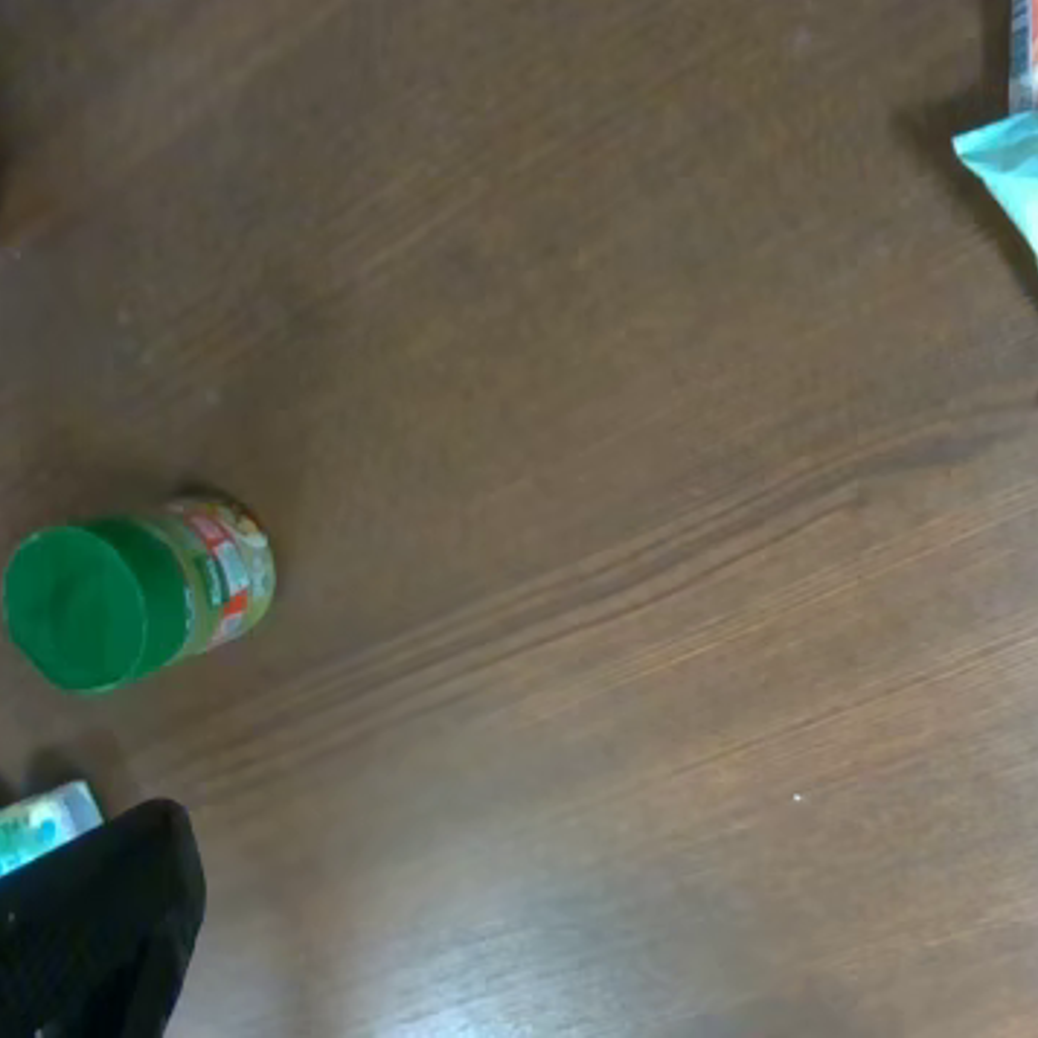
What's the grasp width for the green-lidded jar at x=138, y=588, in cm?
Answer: 6.0 cm.
